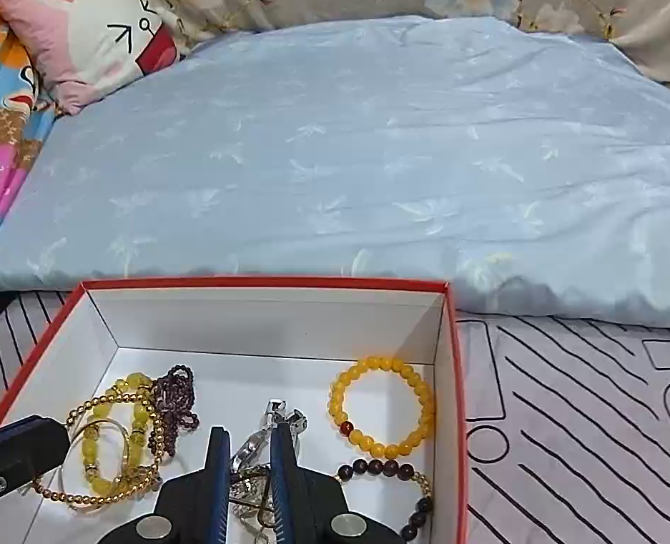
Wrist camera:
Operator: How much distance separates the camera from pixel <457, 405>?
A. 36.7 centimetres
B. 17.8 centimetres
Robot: B
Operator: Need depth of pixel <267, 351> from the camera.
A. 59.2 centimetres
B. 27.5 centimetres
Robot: B
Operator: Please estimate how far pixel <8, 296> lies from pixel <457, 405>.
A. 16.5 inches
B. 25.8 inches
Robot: A
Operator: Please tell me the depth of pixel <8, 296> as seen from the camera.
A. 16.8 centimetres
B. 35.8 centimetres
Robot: B
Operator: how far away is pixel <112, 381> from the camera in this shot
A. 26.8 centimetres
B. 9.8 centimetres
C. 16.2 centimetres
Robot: A
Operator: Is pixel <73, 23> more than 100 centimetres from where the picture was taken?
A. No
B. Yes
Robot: A
